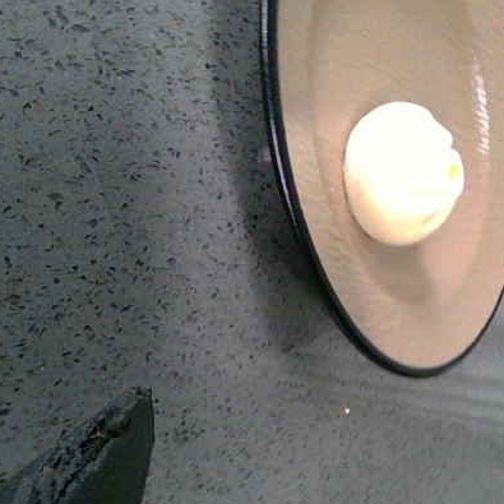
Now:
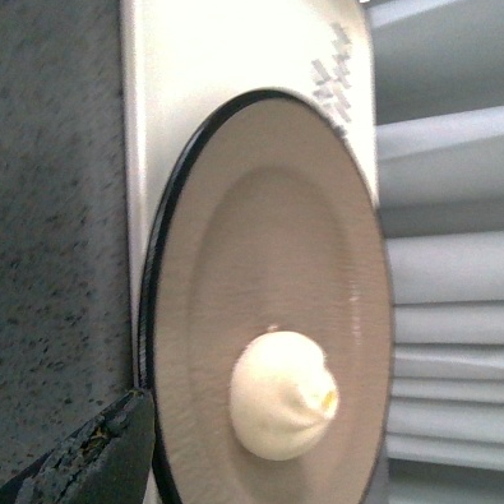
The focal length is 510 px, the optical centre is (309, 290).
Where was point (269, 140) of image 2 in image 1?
out of view
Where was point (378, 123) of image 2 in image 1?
out of view
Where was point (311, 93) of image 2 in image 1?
out of view
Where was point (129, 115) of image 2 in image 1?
out of view
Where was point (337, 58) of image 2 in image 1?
out of view
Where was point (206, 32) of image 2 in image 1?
out of view
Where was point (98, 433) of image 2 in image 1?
on the gripper
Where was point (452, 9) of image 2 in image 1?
out of view
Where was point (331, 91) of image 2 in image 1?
out of view
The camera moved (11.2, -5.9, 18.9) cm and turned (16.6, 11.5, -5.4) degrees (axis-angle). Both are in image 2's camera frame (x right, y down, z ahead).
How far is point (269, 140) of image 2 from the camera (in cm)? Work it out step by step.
In image 1: out of view, so can't triangulate
Depth by eye ≈ 22.7 cm
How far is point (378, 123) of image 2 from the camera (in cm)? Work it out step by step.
In image 1: out of view, so can't triangulate
Depth by eye ≈ 50.0 cm
